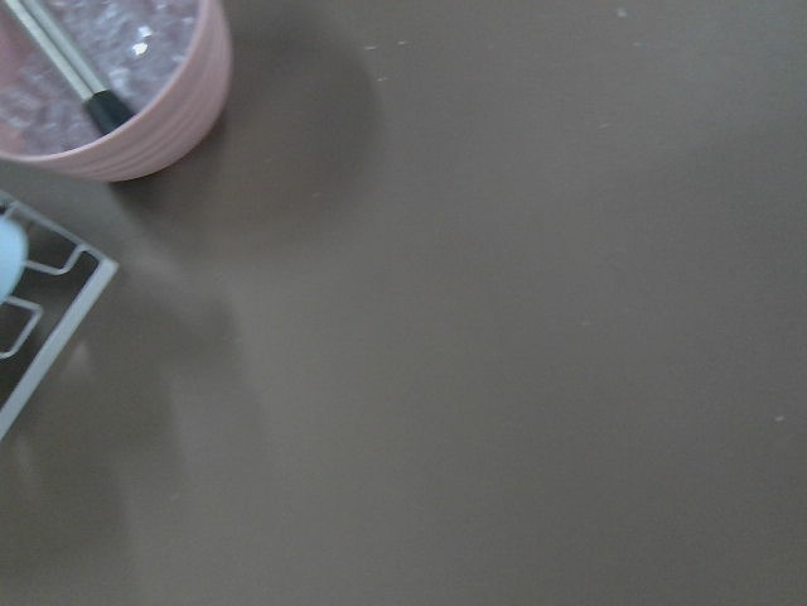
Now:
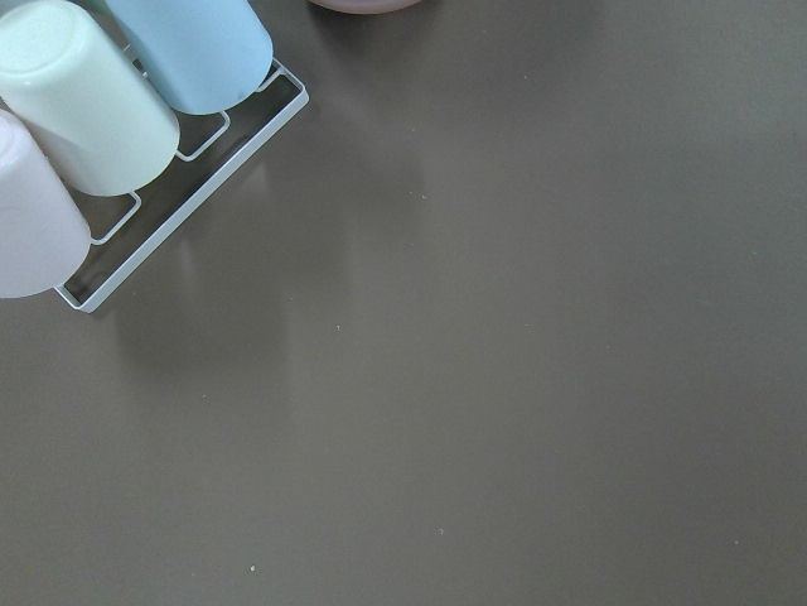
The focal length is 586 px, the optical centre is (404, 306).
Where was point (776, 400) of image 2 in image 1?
[751, 411]
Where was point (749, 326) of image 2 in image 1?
[722, 339]
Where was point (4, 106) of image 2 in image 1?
out of view
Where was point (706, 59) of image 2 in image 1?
[673, 82]
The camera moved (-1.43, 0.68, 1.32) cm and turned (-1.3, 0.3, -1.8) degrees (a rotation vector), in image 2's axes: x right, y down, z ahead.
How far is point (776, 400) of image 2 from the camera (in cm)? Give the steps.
Match in image 1: (751, 411)
Lens distortion: small
Without the rotation = (751, 411) rotated by (1.3, -0.3, 1.8) degrees = (742, 408)
Parallax in x = 742 − 776 = -34 px
Pixels from centre = 742 − 404 = 338 px
Depth = (focal length × move right − pixels from centre × move ahead) / parallax = (586 × (-1.43) − 338 × 1.32) / (-34) = (-837.98 − 446.16) / (-34) = -1284.14 / (-34) = 37.8 cm
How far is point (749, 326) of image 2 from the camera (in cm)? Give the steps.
Match in image 1: (722, 339)
Lens distortion: small
Without the rotation = (722, 339) rotated by (1.3, -0.3, 1.8) degrees = (717, 335)
Parallax in x = 717 − 749 = -32 px
Pixels from centre = 717 − 404 = 313 px
Depth = (focal length × move right − pixels from centre × move ahead) / parallax = (586 × (-1.43) − 313 × 1.32) / (-32) = (-837.98 − 413.16) / (-32) = -1251.14 / (-32) = 39.1 cm
